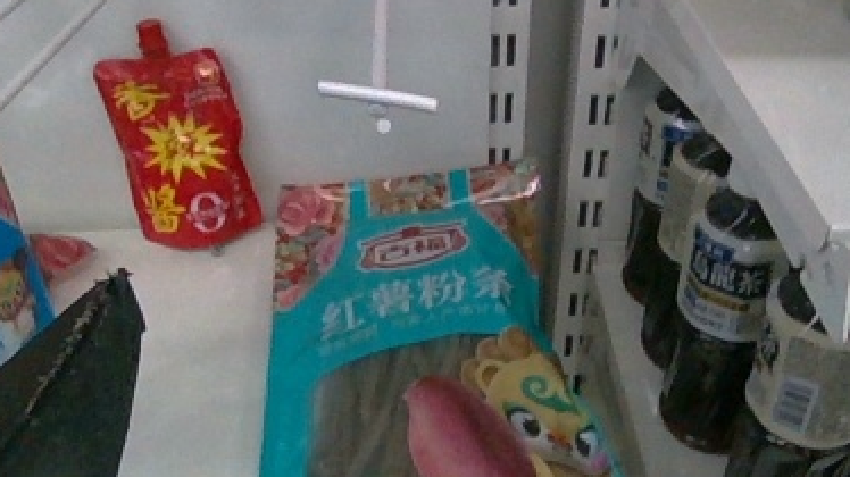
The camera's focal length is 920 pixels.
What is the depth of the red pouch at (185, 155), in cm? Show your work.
Actual span ≈ 17.5 cm
Opposite edges: (143, 21), (213, 245)
Span in the image = sqrt((213 - 143)^2 + (245 - 21)^2) = 235 px
Distance = focal length * actual span / span in the image = 920 * 17.5 / 235 = 68.5 cm
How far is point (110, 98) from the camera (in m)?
0.647
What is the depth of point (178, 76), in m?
0.643
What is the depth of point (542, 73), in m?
0.702
